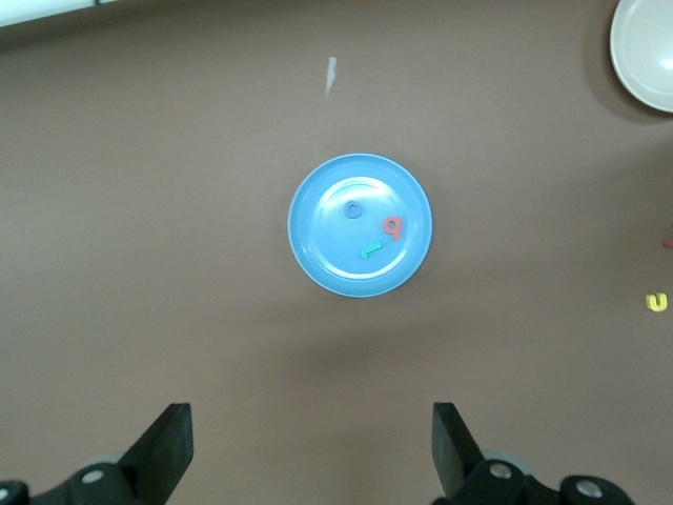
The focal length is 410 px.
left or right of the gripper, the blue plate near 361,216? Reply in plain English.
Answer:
With the gripper as reference, the blue plate near 361,216 sits to the right.
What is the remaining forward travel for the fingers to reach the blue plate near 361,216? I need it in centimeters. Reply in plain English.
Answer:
To be level with the blue plate near 361,216, the gripper must still advance 42.4 centimeters.
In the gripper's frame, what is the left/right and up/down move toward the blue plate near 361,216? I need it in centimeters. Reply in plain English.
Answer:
To line the gripper up with the blue plate near 361,216 in its own frame, it should move 4.0 centimeters to the right and 8.3 centimeters up.
